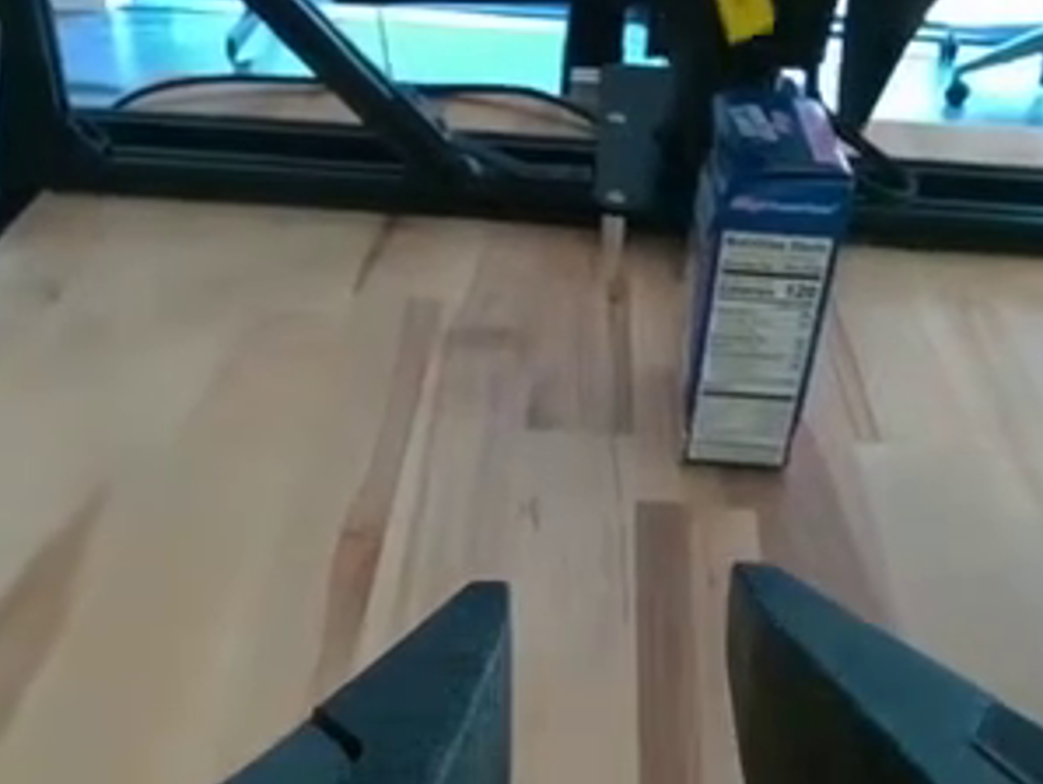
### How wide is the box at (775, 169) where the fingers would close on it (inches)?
The box at (775, 169): about 1.9 inches.

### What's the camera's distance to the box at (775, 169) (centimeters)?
Around 36.8 centimeters.

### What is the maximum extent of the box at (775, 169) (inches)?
My estimate is 5.5 inches.

